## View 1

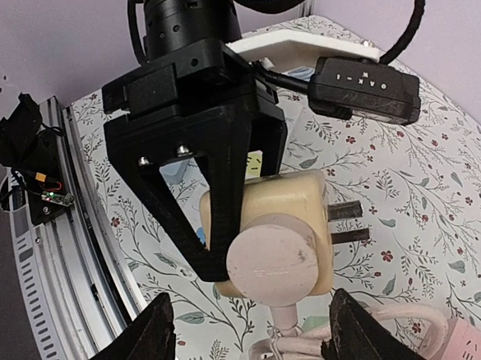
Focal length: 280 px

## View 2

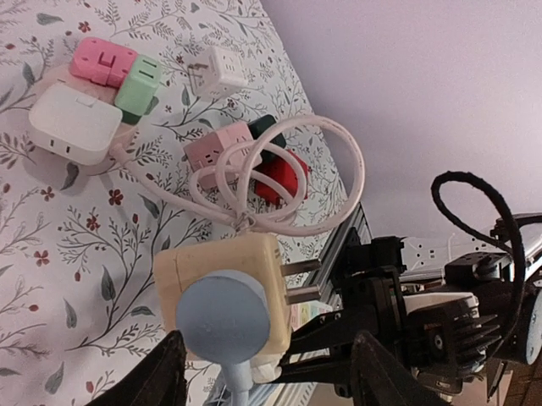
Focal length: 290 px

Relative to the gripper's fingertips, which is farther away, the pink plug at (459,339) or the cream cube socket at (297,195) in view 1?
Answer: pink plug
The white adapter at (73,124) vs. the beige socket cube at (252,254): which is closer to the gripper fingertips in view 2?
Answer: beige socket cube
